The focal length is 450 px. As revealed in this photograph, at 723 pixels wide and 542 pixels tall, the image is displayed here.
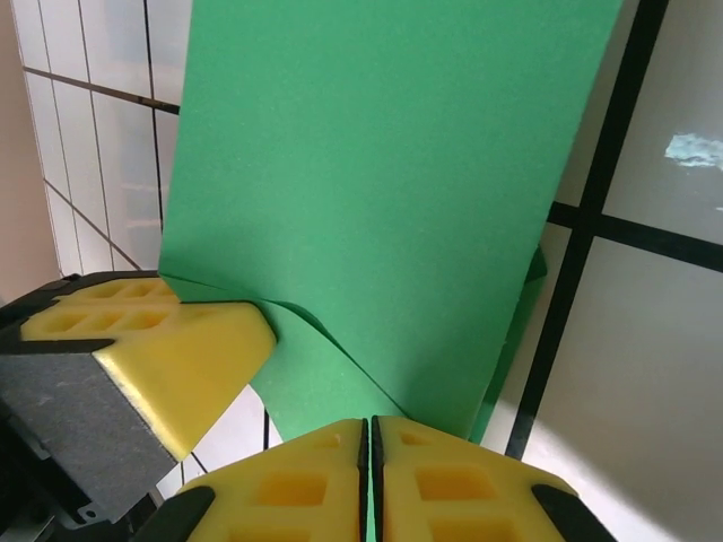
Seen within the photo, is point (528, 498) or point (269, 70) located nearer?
point (528, 498)

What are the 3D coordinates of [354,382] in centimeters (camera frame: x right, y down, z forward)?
(-0.2, 2.6, 10.9)

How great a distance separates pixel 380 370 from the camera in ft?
0.34

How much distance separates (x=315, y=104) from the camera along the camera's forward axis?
0.10m

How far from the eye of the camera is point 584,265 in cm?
8.1

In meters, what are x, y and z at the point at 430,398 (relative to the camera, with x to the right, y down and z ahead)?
(0.015, 0.026, 0.096)

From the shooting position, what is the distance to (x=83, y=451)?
11.1cm

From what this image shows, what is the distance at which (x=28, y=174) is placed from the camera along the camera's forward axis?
0.51 m

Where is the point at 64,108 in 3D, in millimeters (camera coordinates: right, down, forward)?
(-218, -123, 325)

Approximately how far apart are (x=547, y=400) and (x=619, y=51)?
6.5cm

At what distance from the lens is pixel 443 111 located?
0.08m

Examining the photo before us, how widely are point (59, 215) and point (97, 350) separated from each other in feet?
1.32

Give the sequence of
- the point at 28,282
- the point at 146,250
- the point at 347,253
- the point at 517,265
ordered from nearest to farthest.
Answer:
1. the point at 517,265
2. the point at 347,253
3. the point at 146,250
4. the point at 28,282

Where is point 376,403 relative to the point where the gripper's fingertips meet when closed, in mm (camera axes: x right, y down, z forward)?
(2, -4, 12)

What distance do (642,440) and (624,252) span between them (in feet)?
0.11

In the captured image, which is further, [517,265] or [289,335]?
[289,335]

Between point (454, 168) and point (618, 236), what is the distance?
0.03 metres

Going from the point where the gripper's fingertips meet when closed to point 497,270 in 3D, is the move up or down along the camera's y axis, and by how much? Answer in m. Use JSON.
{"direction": "up", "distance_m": 0.035}

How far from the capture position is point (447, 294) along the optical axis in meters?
0.09

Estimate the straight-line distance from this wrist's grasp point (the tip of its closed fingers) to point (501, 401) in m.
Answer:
0.03

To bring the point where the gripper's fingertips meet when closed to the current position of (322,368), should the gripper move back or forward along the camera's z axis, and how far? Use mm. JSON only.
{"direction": "forward", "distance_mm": 22}

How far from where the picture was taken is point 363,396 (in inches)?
4.24

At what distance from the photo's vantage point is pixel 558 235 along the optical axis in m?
0.08

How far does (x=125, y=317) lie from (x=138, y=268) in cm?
17.7

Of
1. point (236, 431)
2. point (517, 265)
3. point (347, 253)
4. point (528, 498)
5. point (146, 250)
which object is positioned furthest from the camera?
point (146, 250)

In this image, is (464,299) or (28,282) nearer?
(464,299)

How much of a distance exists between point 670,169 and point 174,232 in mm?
111
